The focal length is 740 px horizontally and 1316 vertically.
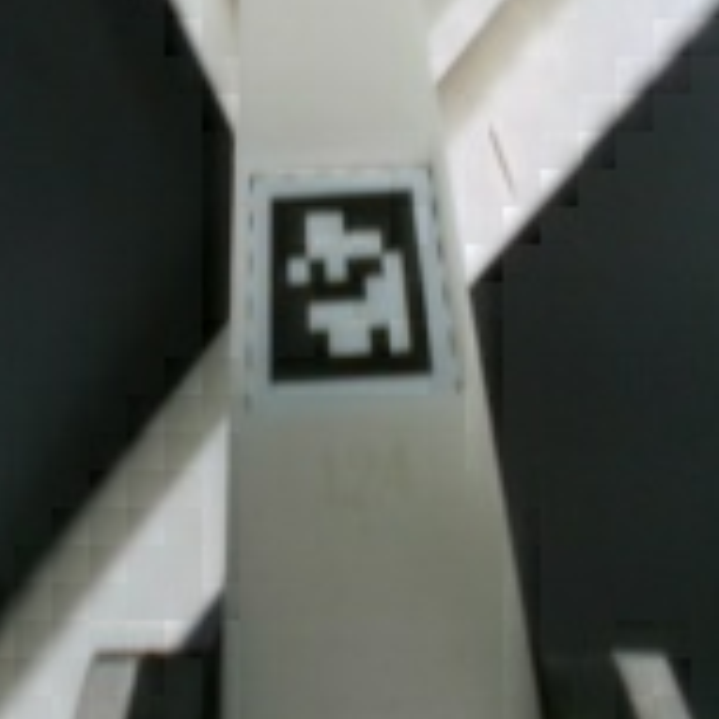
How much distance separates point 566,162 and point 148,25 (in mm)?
101

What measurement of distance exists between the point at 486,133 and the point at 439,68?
1.4 cm

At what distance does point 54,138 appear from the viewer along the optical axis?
18.2 cm

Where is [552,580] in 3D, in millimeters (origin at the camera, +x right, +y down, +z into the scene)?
(61, 39, 240)

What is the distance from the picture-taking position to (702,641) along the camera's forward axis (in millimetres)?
256

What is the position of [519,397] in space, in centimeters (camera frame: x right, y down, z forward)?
(4.7, 0.6, 22.1)

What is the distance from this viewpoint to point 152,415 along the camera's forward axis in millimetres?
205

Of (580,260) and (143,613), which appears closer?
(143,613)

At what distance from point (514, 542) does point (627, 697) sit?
0.157m

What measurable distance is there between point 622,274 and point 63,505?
0.536 ft

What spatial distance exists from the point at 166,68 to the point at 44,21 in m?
0.029

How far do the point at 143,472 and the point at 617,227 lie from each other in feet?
0.447

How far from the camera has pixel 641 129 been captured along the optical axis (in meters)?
0.205

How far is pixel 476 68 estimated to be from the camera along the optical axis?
0.166 m

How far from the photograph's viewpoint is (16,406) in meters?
0.199

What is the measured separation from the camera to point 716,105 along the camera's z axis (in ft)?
0.677

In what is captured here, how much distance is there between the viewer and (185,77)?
18.3 centimetres

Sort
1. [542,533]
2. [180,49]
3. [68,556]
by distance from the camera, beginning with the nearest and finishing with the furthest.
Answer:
[180,49], [68,556], [542,533]

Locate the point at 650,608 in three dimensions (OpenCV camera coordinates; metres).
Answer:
(0.094, 0.045, 0.249)

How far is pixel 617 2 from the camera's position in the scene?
165 mm

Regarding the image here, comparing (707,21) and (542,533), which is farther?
(542,533)

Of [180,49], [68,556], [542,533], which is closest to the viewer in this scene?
[180,49]
